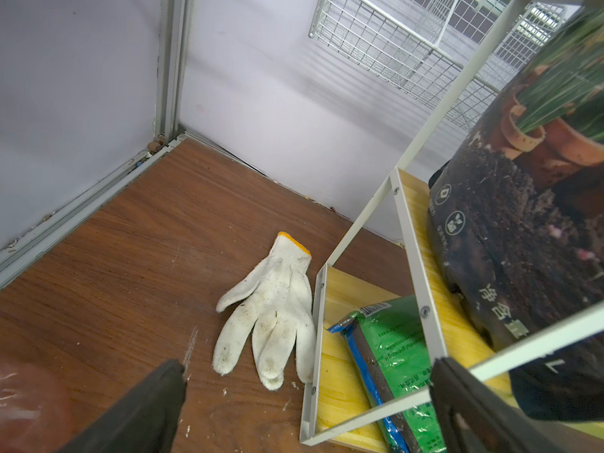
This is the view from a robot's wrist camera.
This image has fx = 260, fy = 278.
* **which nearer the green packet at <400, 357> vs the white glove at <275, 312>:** green packet
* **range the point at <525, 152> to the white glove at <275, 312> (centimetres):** 27.7
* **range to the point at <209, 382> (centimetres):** 26.5
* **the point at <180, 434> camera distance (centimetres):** 23.2
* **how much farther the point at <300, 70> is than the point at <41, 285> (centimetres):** 17.8
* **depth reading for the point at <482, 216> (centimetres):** 16.0
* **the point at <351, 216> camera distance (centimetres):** 58.1
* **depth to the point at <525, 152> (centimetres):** 14.5
